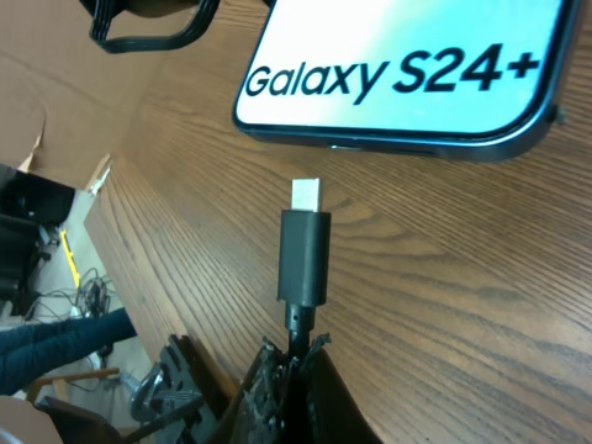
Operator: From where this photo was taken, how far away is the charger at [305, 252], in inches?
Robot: 3.5 inches
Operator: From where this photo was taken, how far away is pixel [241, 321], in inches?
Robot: 14.7 inches
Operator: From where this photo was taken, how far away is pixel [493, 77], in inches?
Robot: 2.6 inches
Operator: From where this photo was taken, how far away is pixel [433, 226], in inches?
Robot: 10.7 inches
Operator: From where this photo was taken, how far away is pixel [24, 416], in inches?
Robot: 7.8 inches
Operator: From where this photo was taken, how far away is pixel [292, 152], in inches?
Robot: 15.4 inches
